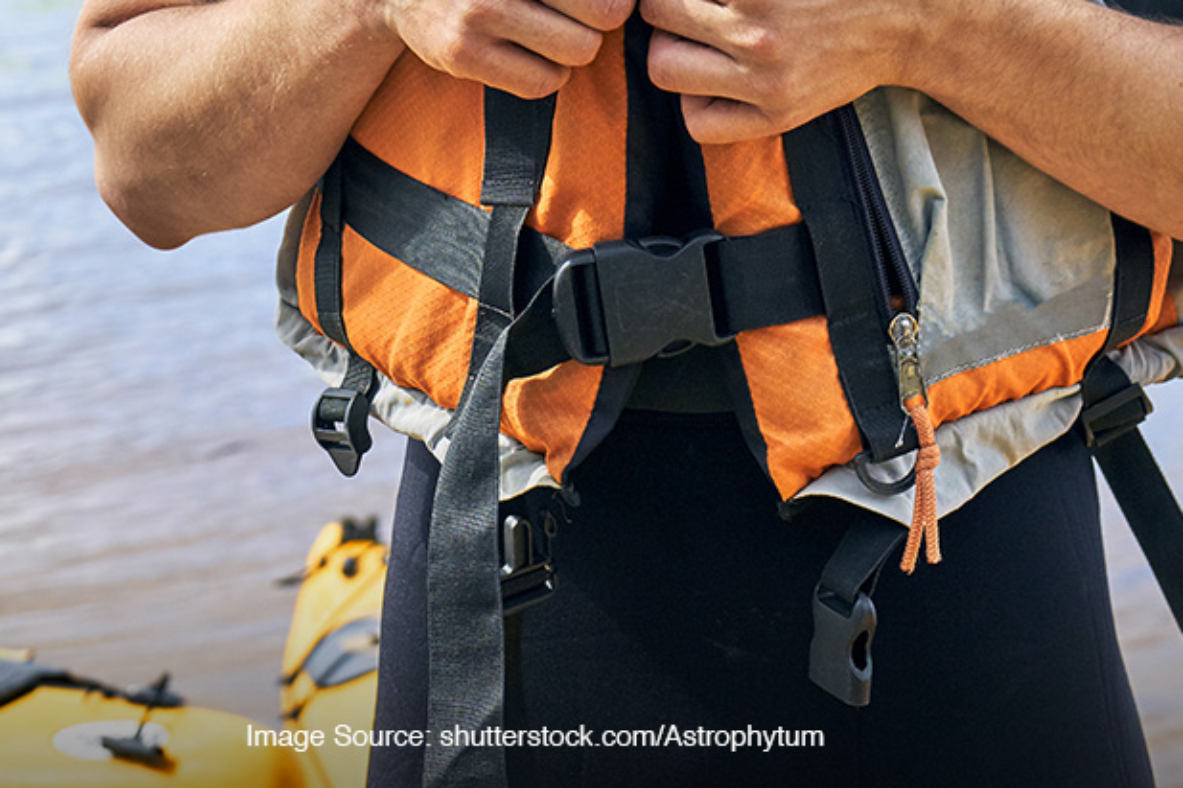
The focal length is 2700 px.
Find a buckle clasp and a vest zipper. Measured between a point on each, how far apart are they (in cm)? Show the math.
Buckle clasp: pixel (639, 300), depth ≈ 111.7 cm
Vest zipper: pixel (900, 340), depth ≈ 112.0 cm
Difference in the image plane ≈ 11.0 cm
Depth difference = 112.0 − 111.7 = 0.3 cm
Straight-line distance = √(difference in the image plane² + depth difference²) = √(11.0² + 0.3²) = 11.0 cm
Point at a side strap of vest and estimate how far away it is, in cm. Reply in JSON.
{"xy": [1160, 501], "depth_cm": 125.0}
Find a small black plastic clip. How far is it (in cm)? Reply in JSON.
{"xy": [842, 645], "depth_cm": 110.6}
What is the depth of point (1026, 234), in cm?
116.2
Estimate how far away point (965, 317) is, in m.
1.134
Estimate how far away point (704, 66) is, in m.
1.095
